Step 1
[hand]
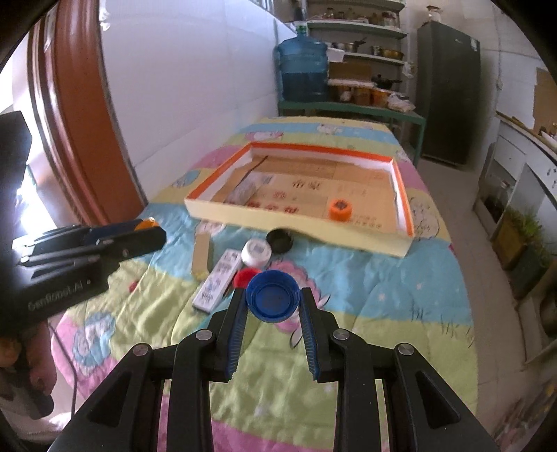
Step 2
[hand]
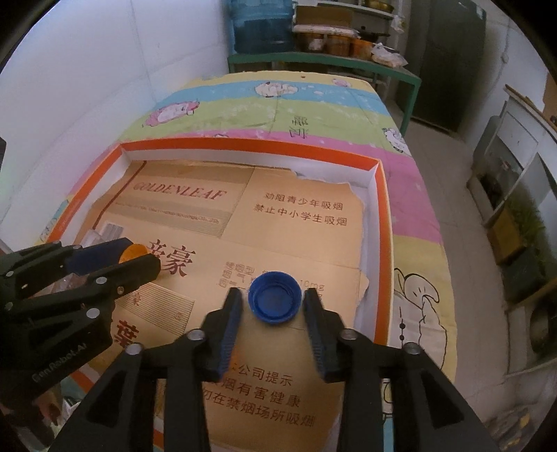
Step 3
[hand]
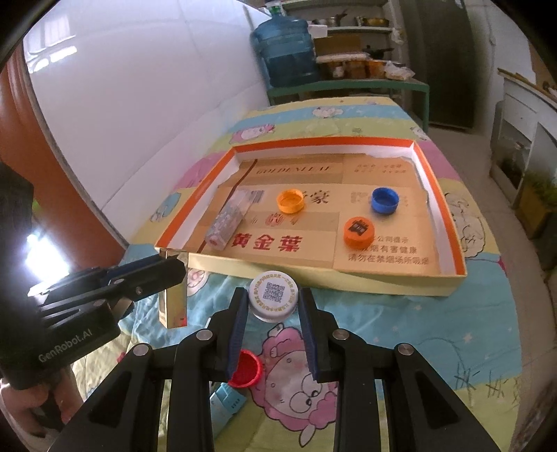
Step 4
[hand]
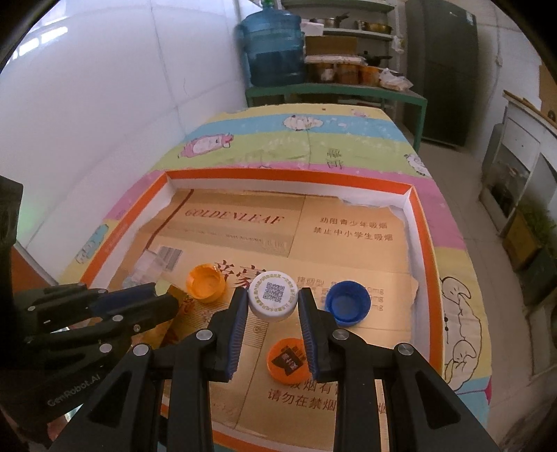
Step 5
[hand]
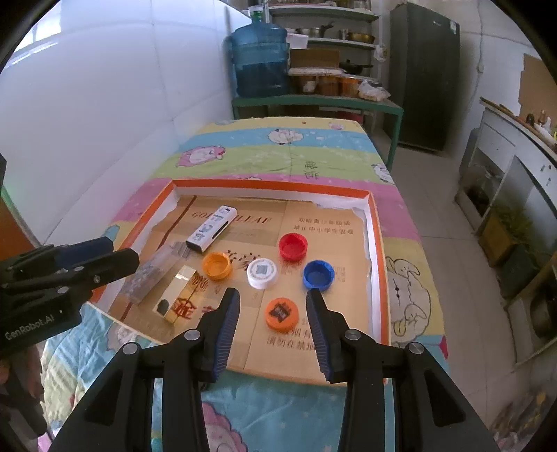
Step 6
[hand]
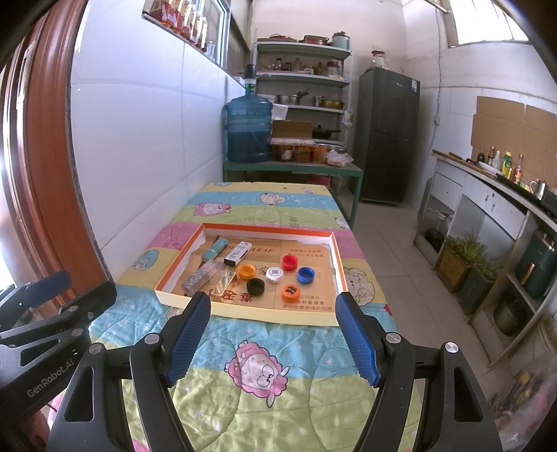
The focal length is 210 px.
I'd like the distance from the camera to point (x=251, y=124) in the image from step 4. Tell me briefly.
The camera is 0.427 meters from point (x=251, y=124) in the image from step 4.
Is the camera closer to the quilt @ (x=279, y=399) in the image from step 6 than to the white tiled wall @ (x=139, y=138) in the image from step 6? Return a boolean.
true
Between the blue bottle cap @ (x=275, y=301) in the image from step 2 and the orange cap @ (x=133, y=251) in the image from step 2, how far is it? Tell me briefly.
~0.109 meters
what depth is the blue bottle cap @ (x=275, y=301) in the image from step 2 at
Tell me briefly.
Roughly 0.119 meters.
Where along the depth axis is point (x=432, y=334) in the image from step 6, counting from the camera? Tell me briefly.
Looks like 0.776 meters.
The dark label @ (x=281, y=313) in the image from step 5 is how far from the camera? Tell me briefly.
0.176 meters or so.
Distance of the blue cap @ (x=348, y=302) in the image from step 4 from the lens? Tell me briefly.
Depth: 0.138 meters.
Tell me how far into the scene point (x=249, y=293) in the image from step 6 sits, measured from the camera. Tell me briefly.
Approximately 0.341 meters.
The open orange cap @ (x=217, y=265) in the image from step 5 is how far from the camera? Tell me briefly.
The depth is 0.221 meters.
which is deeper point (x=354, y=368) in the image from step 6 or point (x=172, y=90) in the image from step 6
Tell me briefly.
That's point (x=172, y=90) in the image from step 6.
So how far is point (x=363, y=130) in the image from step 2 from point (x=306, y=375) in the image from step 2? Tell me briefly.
Somewhere around 0.284 meters.
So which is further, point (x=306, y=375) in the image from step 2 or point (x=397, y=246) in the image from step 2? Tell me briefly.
I think point (x=397, y=246) in the image from step 2.
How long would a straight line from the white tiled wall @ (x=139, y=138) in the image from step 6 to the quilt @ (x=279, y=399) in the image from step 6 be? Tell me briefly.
Roughly 0.539 meters.
